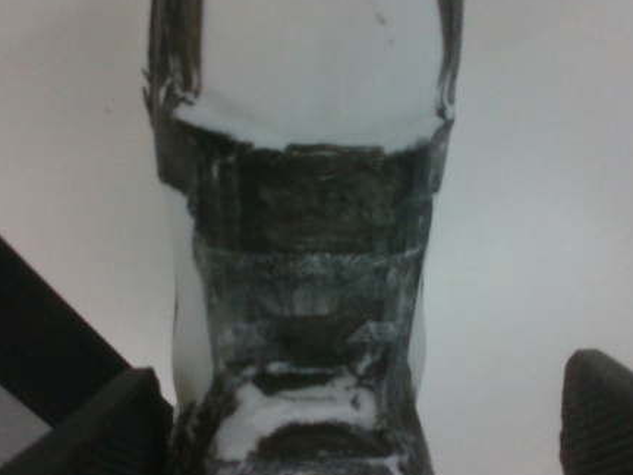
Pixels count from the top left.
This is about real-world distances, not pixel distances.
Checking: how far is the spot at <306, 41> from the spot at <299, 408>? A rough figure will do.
0.05 metres.
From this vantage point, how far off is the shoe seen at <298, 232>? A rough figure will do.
0.09 metres.
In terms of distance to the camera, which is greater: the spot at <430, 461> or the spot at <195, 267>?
The spot at <430, 461>.
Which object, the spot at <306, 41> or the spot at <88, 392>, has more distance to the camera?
The spot at <88, 392>.
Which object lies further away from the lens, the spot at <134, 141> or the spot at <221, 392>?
The spot at <134, 141>.
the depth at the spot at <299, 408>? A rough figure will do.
0.09 metres.
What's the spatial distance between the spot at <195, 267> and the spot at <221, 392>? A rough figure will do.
0.02 metres.
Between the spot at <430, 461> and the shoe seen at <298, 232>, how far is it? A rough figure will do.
0.14 metres.
